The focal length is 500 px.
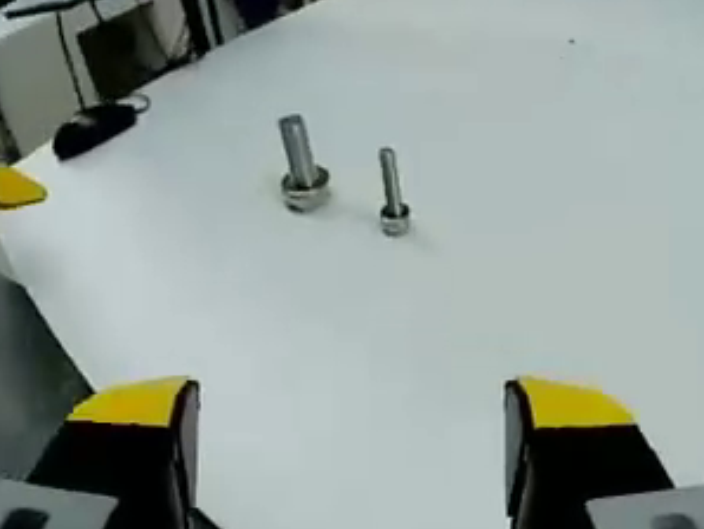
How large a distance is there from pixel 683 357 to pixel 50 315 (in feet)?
1.296

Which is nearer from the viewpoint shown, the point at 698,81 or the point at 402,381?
the point at 402,381

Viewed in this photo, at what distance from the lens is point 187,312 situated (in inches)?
11.80

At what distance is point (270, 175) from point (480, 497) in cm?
29.6

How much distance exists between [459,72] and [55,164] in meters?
0.465

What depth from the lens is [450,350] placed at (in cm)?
25.3

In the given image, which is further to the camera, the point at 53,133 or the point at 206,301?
the point at 53,133

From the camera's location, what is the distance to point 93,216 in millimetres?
399

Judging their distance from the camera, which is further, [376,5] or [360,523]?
[376,5]

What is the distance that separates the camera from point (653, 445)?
189 mm

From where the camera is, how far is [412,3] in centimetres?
70.6

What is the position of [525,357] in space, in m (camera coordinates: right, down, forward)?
(0.087, 0.050, 0.240)

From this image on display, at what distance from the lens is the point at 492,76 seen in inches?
18.56

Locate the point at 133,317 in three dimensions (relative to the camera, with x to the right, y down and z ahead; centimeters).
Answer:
(-14.0, 3.9, 30.2)

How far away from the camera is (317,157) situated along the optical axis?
410 mm

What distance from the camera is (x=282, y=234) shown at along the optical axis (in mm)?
342

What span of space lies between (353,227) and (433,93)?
8.08 inches

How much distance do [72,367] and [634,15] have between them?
770 mm

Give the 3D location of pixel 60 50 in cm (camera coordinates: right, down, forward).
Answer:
(-119.8, -82.3, 164.6)

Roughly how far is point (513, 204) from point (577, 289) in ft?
0.279

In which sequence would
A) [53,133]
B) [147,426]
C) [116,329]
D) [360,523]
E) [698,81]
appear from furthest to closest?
[53,133] > [698,81] > [116,329] > [360,523] > [147,426]

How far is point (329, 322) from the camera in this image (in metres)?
0.279

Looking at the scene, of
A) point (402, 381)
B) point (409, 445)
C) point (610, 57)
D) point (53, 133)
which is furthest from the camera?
point (53, 133)
